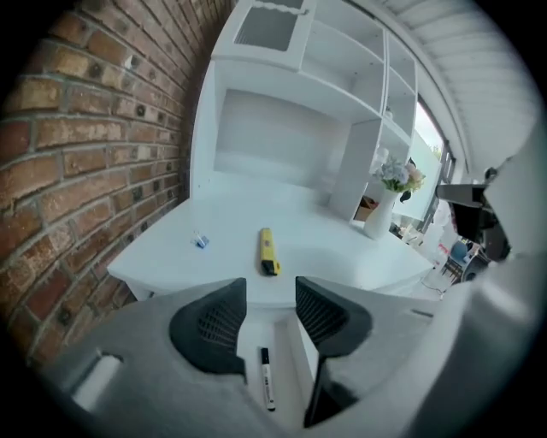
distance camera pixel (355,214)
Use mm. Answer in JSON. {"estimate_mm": 569}
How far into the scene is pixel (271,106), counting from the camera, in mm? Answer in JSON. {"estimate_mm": 586}
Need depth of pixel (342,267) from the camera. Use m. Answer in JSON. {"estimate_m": 0.259}
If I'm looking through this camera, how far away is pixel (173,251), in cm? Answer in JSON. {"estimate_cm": 19.8}
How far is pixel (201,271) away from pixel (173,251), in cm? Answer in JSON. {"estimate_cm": 7.2}
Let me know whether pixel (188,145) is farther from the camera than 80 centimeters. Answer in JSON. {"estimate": false}
